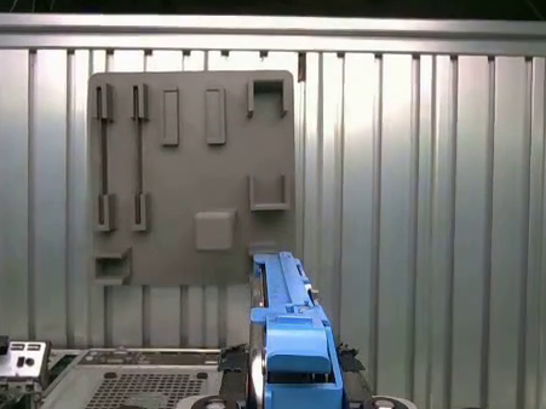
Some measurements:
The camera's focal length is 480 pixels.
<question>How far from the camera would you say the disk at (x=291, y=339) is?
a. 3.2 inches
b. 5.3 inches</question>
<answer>b.</answer>
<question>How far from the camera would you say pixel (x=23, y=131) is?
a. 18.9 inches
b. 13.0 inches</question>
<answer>a.</answer>
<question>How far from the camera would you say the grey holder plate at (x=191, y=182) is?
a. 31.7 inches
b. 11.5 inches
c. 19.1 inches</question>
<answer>c.</answer>
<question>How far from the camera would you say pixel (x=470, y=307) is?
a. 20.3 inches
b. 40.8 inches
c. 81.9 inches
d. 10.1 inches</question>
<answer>a.</answer>
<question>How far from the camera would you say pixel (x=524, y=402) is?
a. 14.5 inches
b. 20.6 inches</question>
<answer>b.</answer>
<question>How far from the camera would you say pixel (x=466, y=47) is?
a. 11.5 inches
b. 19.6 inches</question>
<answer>b.</answer>
